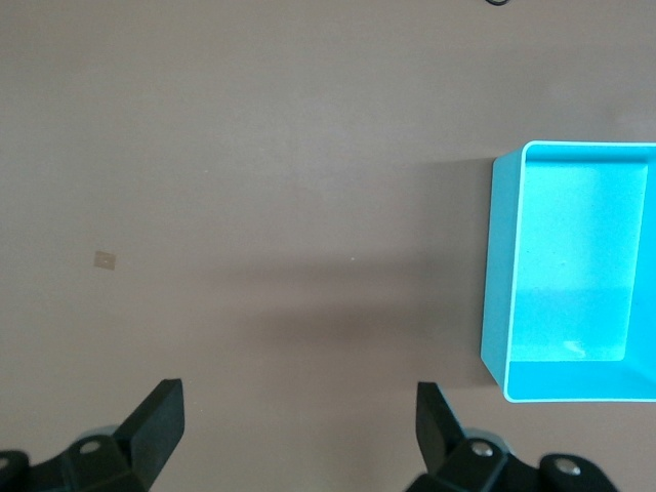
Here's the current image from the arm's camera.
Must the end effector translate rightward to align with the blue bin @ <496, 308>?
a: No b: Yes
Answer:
b
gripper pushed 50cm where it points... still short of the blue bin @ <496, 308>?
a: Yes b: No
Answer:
b
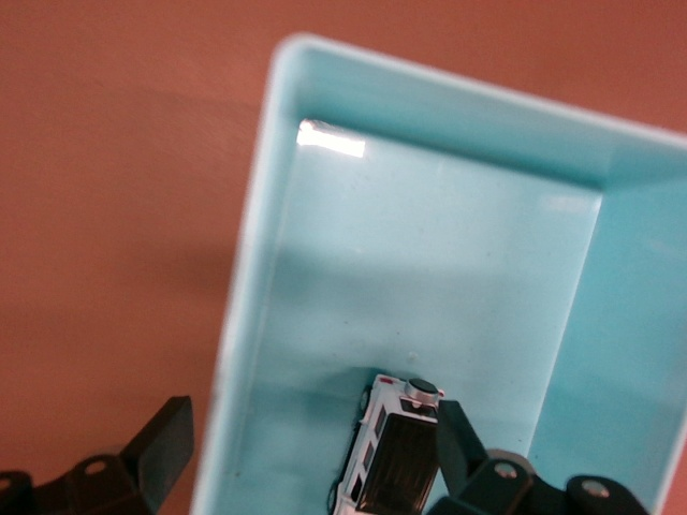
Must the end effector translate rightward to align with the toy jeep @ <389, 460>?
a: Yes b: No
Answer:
a
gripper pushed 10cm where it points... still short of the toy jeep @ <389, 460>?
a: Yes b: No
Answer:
b
